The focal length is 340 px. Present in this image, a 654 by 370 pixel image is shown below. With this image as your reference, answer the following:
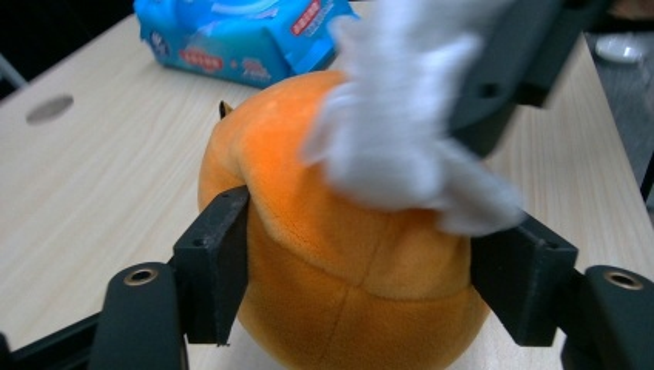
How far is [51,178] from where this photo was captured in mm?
281

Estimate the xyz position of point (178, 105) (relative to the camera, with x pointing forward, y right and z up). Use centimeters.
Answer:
(32.4, -14.5, 7.8)

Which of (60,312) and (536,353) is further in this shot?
(60,312)

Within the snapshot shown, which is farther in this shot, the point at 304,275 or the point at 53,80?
the point at 53,80

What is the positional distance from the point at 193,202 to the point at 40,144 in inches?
8.05

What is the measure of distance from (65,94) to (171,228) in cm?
28.1

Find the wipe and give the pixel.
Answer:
(401, 145)

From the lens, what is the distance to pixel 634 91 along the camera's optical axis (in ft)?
3.734

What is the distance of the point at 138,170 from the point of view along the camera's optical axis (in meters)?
0.269

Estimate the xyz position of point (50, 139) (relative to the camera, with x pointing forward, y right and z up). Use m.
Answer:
(0.322, -0.268, 0.045)

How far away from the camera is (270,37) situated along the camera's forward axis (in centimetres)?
26.8

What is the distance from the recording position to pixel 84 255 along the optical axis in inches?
8.70

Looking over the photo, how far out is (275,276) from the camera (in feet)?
0.271

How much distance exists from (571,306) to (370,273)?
0.039m

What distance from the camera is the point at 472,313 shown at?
87 millimetres

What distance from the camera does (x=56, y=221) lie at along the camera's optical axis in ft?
0.808

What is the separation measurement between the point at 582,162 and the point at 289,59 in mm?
224

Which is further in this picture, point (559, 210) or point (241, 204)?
point (559, 210)
